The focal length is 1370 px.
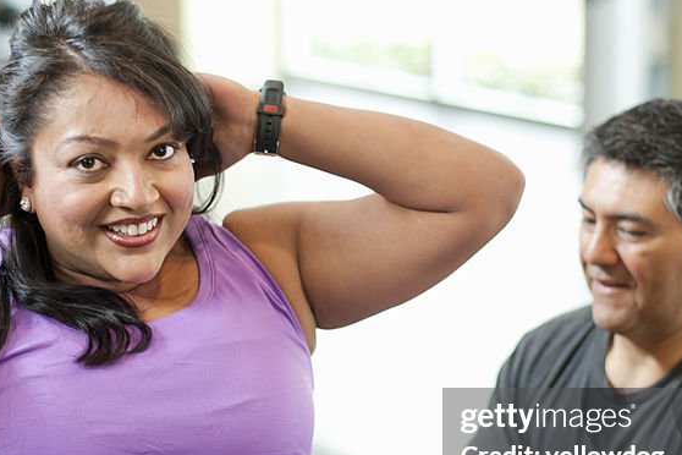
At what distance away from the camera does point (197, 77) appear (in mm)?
1494

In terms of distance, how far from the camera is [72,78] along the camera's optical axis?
1417 millimetres

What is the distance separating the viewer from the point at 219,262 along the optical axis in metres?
1.53

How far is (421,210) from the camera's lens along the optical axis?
5.18 ft

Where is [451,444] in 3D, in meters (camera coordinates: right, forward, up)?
(0.16, 2.00, -0.32)

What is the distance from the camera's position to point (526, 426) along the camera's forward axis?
5.75ft

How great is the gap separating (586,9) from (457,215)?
3428mm

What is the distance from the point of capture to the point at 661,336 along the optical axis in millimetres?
1680

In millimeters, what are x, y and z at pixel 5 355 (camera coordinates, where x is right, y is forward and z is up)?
(-348, 1414, -133)

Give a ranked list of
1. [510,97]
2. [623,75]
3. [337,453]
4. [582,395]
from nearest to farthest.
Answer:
[582,395], [337,453], [623,75], [510,97]

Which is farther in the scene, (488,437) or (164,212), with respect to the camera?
(488,437)

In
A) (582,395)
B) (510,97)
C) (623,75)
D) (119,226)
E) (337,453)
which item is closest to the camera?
(119,226)

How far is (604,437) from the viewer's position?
5.48 ft

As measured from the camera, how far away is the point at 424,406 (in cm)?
356

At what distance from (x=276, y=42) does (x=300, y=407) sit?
5.67 metres

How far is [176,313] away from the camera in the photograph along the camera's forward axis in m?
1.48

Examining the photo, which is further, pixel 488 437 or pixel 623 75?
pixel 623 75

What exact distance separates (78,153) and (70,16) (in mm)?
160

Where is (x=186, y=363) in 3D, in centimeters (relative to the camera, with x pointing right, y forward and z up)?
(-16, 143, -14)

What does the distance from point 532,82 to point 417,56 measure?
724 mm

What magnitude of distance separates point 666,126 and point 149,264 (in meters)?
0.65

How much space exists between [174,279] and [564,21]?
17.3 feet

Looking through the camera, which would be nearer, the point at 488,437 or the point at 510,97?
the point at 488,437
